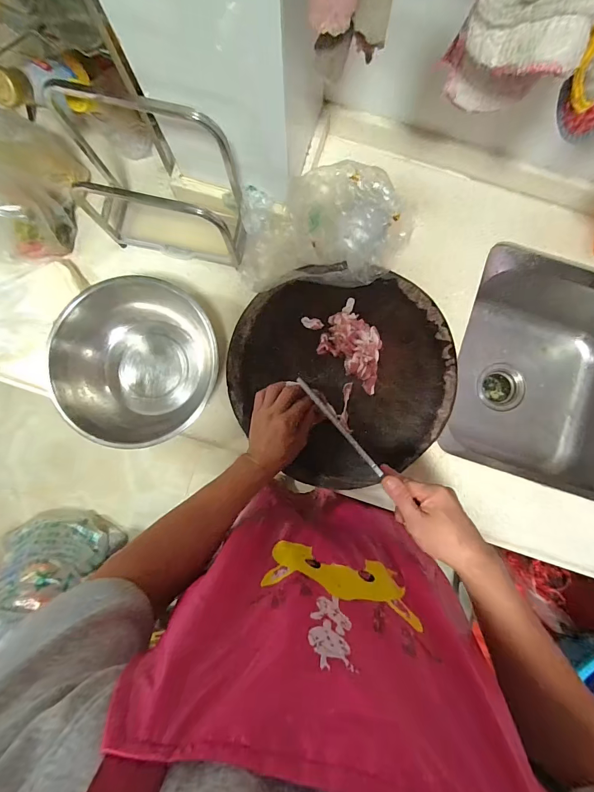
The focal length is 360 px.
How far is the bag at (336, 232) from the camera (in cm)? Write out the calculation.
Edge pixels: (243, 255), (412, 223)
Real size ≈ 27.6 cm
Size in the image = sqrt((412 - 243)^2 + (255 - 223)^2) = 172 px
Depth = focal length * real size / size in the image = 360 * 27.6 / 172 = 57.8 cm
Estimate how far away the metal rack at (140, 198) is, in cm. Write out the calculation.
Edge pixels: (49, 82), (238, 264)
Real size ≈ 39.2 cm
Size in the image = sqrt((238 - 49)^2 + (264 - 82)^2) = 262 px
Depth = focal length * real size / size in the image = 360 * 39.2 / 262 = 53.9 cm
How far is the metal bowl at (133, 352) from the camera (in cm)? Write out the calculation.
Edge pixels: (133, 275), (133, 449)
Real size ≈ 28.4 cm
Size in the image = 449 - 275 = 174 px
Depth = focal length * real size / size in the image = 360 * 28.4 / 174 = 58.8 cm
